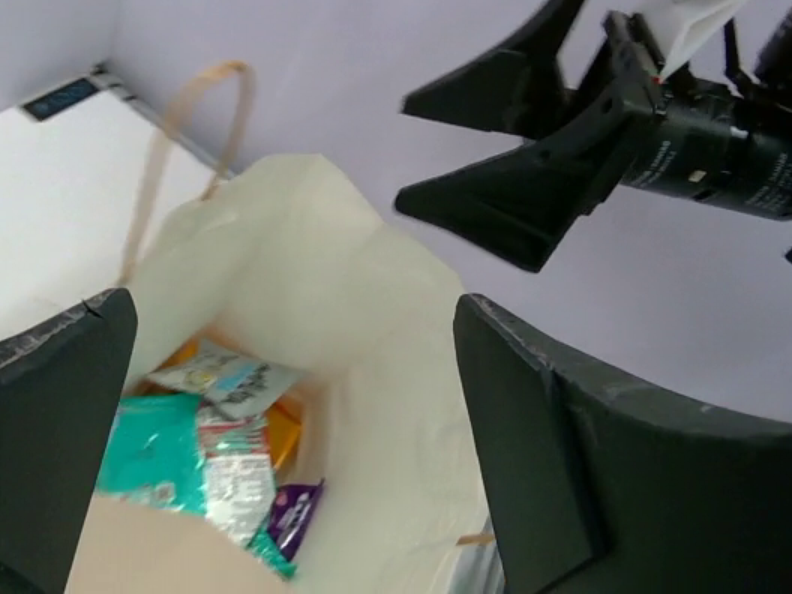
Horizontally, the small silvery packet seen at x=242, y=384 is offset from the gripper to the left.
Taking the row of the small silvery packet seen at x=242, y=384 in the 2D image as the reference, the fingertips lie above it.
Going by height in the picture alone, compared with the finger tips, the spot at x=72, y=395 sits lower.
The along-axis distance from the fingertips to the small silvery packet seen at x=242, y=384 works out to 0.132m.
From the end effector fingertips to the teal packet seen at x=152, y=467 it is 0.325m.
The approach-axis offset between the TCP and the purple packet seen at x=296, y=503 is 0.050m.
